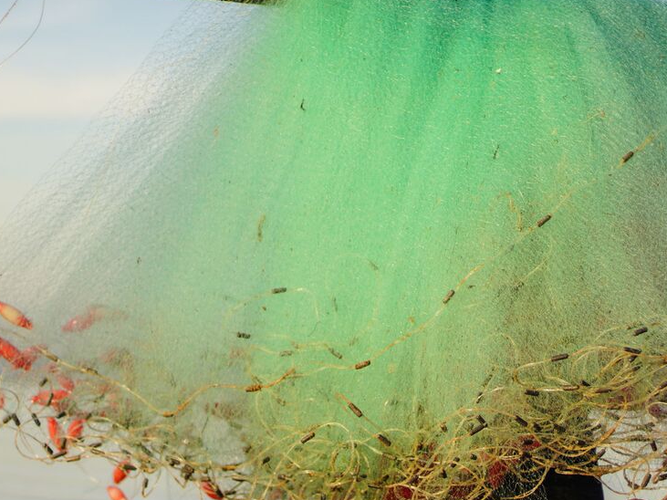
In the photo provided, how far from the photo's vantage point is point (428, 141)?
267 cm

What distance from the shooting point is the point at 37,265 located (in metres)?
2.78

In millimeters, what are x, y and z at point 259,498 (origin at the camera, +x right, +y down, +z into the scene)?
(-150, 506, 2629)

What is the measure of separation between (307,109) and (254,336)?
1.63 ft

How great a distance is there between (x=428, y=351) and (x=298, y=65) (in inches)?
27.3

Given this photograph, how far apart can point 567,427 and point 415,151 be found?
631mm

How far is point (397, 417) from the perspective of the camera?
2542 mm

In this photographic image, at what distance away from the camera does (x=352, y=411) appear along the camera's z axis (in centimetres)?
249

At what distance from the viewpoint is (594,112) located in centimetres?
264

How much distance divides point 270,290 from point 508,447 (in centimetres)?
56

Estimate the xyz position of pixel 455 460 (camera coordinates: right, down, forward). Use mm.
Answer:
(236, 407, 2518)

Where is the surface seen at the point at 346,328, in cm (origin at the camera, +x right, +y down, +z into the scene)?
(2, 15, 255)

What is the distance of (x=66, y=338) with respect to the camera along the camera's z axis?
2.68 meters

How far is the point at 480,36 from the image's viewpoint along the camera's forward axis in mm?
2782

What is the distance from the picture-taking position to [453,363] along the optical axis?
250cm

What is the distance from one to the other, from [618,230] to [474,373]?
0.40 metres

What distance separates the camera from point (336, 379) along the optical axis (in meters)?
2.55

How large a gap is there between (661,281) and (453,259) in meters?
0.42
